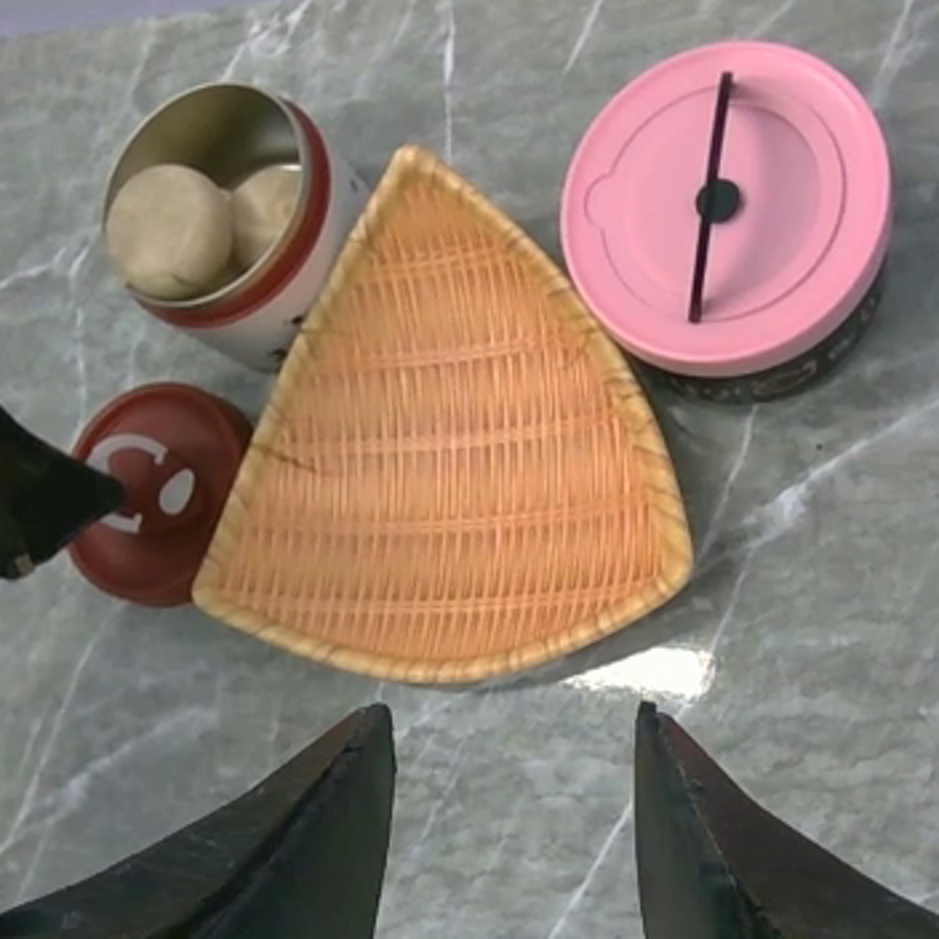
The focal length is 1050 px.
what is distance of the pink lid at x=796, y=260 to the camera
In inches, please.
Close to 14.9 inches.
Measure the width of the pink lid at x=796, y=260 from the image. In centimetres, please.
It measures about 12.2 centimetres.
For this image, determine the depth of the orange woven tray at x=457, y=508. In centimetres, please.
Depth: 48.3 centimetres.
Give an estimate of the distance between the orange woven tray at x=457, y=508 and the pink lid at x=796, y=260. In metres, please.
roughly 0.186 metres
